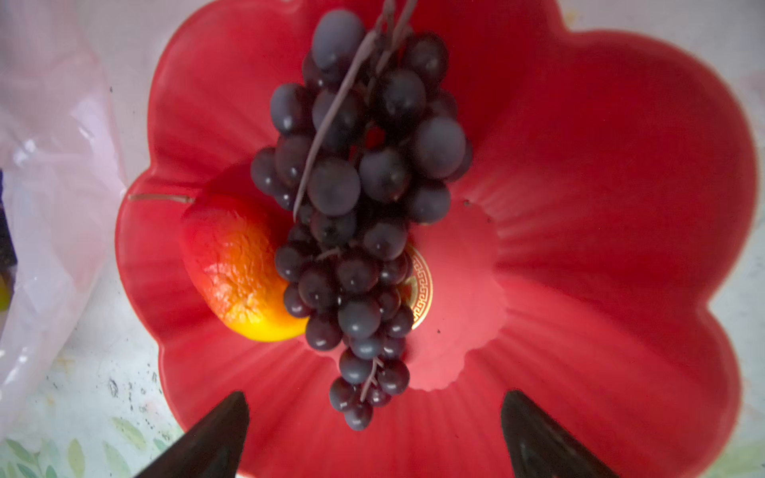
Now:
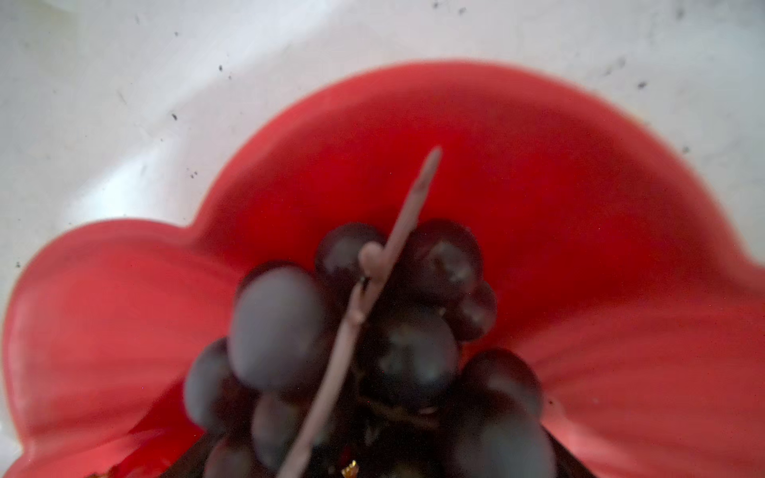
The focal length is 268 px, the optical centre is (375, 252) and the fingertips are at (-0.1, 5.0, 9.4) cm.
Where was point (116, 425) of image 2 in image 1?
[199, 176]
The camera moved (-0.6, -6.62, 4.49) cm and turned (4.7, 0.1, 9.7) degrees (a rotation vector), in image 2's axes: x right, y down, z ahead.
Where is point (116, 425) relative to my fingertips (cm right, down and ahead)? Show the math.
Match in image 1: (199, 176)
Lens distortion: small, but non-square pixels can throw off triangulation
Depth ≈ 8.9 cm
Right of the camera ≈ -8.6 cm
Down from the camera ≈ 5.3 cm
Offset = (right, down, depth) − fingertips = (-8.6, 5.3, 8.9) − (-0.1, 5.0, 9.4) = (-8.5, 0.3, -0.5) cm
Would closing now pinch that exact spot? no
